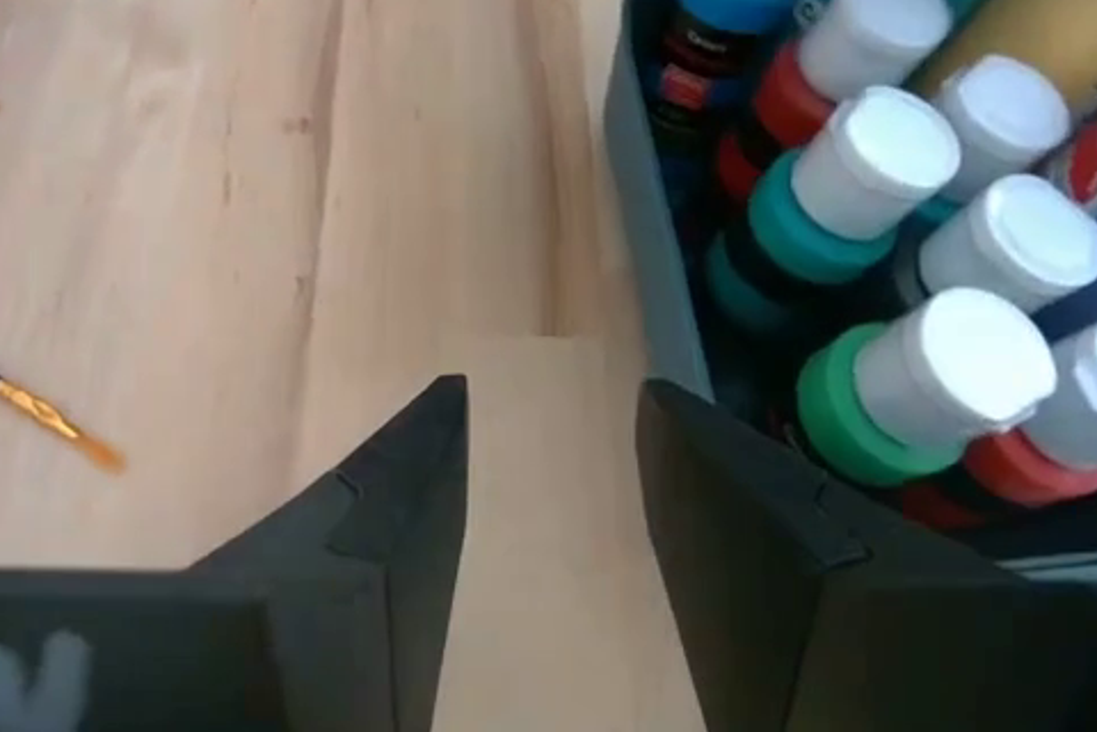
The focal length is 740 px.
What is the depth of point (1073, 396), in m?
0.141
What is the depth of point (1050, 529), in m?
0.168
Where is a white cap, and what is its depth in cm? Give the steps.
Location: (954, 371)
Endpoints: (913, 312), (992, 430)
Apparent span = sqrt((992 - 913)^2 + (430 - 312)^2) = 142 px
Physical span: about 2.5 cm
Distance = focal length * physical span / apparent span = 740 * 2.5 / 142 = 13.0 cm
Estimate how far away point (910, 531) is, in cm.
6.3
